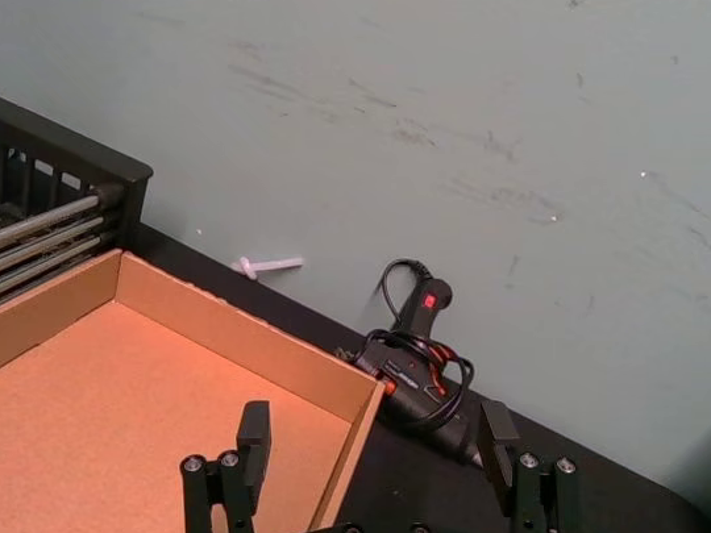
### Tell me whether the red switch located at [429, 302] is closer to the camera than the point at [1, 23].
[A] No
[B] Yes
[B]

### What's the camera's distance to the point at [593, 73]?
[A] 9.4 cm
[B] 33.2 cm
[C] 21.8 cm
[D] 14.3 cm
[B]

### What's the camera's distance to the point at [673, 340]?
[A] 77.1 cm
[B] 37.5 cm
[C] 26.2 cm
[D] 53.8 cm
[B]

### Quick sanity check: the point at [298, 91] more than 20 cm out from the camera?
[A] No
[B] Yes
[B]

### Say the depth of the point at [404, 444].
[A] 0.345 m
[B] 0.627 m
[A]

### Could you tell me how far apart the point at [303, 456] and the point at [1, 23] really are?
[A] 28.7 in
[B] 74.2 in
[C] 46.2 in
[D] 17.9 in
[D]

